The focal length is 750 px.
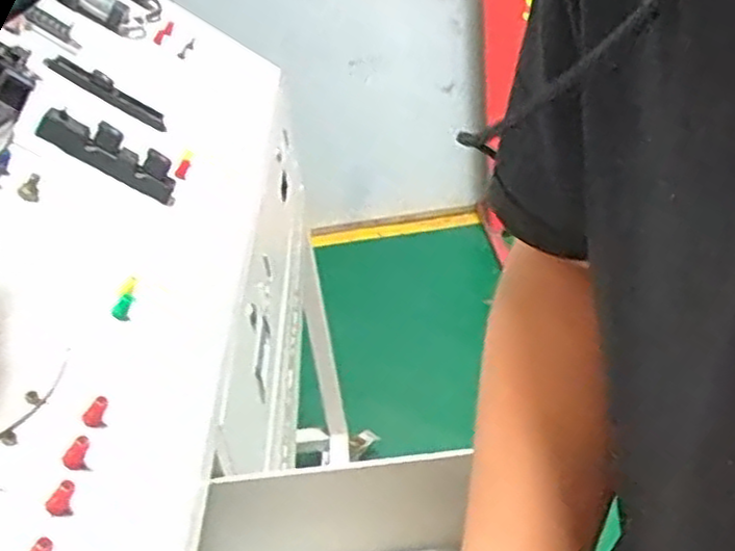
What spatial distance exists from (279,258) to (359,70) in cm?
112.1

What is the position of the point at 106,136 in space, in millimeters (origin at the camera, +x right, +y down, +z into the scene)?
(-256, -137, 740)

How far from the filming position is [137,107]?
0.918 metres

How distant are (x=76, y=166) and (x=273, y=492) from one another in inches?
16.07

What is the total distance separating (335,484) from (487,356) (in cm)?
22.2

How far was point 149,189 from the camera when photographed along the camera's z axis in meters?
0.777

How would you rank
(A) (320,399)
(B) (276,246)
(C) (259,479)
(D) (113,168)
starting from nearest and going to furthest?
(C) (259,479)
(D) (113,168)
(B) (276,246)
(A) (320,399)

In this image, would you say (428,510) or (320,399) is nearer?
(428,510)

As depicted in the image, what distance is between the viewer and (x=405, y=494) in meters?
0.589

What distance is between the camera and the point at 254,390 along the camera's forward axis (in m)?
0.791

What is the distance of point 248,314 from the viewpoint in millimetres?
787

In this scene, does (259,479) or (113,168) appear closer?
(259,479)

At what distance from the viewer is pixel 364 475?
0.580 metres

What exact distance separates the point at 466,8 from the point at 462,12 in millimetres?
80

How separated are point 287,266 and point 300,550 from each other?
0.614m

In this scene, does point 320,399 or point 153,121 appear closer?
point 153,121

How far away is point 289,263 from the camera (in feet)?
3.925

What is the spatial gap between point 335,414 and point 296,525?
1.239 metres

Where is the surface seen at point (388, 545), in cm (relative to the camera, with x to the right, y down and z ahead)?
(1.8, 22.5, 62.8)

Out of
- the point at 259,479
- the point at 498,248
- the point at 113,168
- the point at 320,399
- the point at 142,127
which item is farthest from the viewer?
the point at 498,248

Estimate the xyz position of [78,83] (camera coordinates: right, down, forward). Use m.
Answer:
(-0.333, -0.221, 0.869)

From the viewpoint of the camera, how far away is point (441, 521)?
0.607 metres

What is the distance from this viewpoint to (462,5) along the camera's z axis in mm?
2713
